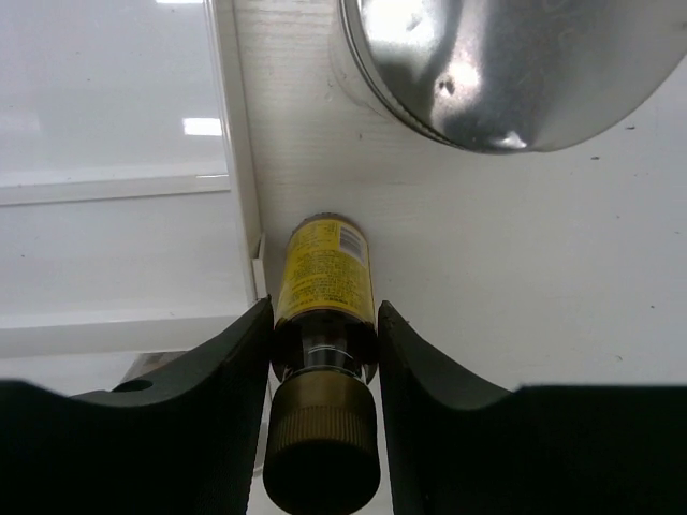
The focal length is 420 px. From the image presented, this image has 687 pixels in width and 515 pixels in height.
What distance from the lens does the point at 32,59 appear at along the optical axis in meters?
0.188

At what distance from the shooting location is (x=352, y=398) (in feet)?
0.350

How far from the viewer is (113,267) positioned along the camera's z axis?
0.745ft

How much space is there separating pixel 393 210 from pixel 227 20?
0.119 metres

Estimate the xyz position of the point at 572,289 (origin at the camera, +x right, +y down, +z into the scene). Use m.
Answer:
(0.139, 0.015, 0.253)

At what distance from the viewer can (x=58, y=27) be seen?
7.22 inches

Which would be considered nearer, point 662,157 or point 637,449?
point 637,449

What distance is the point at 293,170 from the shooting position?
21.7 cm

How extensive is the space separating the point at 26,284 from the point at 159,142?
11.3 cm

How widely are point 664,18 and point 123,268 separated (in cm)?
23.8

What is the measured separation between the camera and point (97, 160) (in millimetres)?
205

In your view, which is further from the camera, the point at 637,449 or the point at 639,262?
the point at 639,262

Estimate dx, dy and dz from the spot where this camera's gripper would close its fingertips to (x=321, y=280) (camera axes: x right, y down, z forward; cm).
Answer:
(-0.2, -1.1, 0.3)

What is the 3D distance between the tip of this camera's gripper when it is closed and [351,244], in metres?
0.046

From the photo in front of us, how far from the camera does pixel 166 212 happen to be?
0.217 m

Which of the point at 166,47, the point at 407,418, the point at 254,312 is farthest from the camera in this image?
the point at 166,47

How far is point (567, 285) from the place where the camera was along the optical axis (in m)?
0.252

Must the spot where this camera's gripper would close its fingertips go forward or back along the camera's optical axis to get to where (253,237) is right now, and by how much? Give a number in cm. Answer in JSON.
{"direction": "forward", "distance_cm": 5.6}

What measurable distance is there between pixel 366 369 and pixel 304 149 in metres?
0.124

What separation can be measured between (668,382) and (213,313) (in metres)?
0.306

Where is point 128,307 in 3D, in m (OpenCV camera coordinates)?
(-0.122, 0.025, 0.237)

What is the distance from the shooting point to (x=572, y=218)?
23.5 cm

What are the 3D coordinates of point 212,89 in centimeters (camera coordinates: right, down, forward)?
(-6.2, -8.2, 19.6)

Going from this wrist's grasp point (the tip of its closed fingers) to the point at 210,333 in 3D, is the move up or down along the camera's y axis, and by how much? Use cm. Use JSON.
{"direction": "down", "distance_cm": 2.4}

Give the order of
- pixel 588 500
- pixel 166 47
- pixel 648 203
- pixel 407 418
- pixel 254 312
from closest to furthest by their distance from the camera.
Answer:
pixel 588 500
pixel 407 418
pixel 254 312
pixel 166 47
pixel 648 203

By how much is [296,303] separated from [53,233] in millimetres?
159

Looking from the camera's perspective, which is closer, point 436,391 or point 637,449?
point 637,449
